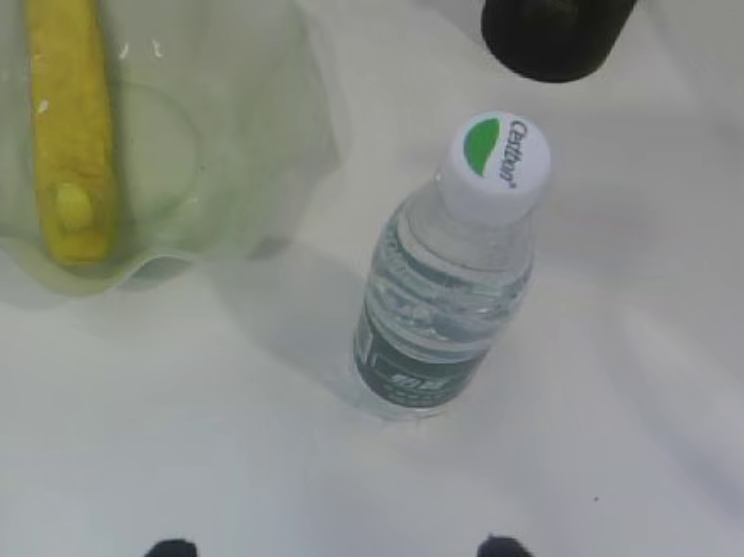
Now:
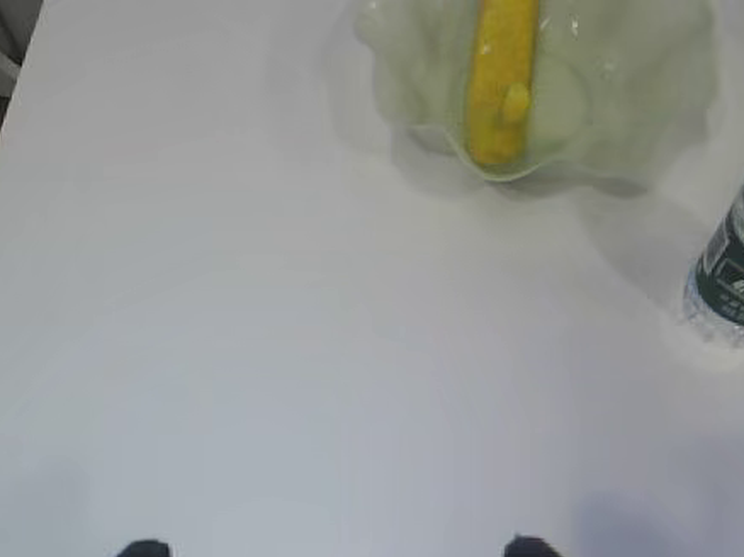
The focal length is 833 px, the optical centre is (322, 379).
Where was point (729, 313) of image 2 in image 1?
[398, 400]
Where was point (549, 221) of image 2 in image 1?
[181, 309]
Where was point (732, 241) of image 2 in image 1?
[377, 337]
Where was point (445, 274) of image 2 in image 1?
[66, 412]
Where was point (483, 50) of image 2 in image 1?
[40, 107]
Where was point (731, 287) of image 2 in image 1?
[391, 380]
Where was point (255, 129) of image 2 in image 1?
out of view
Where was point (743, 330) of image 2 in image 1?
[416, 410]
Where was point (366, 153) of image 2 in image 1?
out of view
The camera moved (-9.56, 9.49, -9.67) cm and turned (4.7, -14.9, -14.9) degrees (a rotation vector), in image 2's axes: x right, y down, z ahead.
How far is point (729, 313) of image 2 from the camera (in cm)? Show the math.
Same point in image 1: (398, 400)
Lens distortion: small
With the camera's turn undone = (398, 400) rotated by (-4.7, 14.9, 14.9) degrees = (608, 521)
Disparity in y = 521 - 313 = 208 px
Pixels from centre = 521 - 379 = 142 px
Depth = (focal length · move down - pixels from centre · move ahead) / disparity = (833 · 9.49 - 142 · (-9.67)) / 208 = (7905.17 - (-1373.14)) / 208 = 9278.31 / 208 = 44.6 cm
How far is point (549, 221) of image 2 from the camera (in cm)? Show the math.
Same point in image 1: (181, 309)
Lens distortion: small
With the camera's turn undone = (181, 309) rotated by (-4.7, 14.9, 14.9) degrees = (411, 372)
Disparity in y = 372 - 221 = 151 px
Pixels from centre = 372 - 379 = -7 px
Depth = (focal length · move down - pixels from centre · move ahead) / disparity = (833 · 9.49 - (-7) · (-9.67)) / 151 = (7905.17 - 67.69) / 151 = 7837.48 / 151 = 51.9 cm
